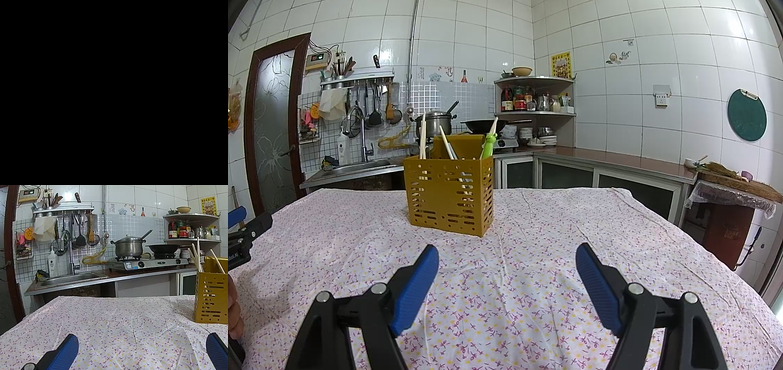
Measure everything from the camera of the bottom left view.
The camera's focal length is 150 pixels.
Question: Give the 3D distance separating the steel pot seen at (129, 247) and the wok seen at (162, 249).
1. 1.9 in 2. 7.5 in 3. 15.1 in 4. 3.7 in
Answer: 3

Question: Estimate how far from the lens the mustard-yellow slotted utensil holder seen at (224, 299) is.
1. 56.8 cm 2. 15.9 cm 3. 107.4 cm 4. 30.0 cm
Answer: 4

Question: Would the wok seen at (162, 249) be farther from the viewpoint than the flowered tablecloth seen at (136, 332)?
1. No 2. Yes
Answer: 2

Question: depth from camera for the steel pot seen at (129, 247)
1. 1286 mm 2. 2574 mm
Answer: 1

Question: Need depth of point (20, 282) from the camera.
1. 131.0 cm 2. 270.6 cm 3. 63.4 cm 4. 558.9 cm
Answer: 1

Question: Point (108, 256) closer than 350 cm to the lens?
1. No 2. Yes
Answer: 2

